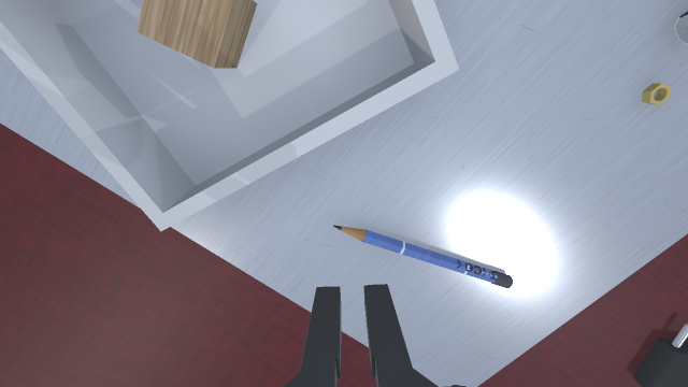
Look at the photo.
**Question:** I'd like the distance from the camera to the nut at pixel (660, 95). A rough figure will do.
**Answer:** 16 cm.

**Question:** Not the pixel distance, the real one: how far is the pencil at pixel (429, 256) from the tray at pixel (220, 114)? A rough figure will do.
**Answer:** 14 cm.

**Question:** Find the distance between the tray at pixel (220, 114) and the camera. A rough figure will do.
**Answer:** 16 cm.

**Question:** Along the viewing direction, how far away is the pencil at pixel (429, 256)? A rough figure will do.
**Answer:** 19 cm.

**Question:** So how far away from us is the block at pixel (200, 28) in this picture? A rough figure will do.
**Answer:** 12 cm.

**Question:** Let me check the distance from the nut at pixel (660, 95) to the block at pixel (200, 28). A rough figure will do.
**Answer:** 22 cm.

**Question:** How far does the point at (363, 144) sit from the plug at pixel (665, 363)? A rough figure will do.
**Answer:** 27 cm.

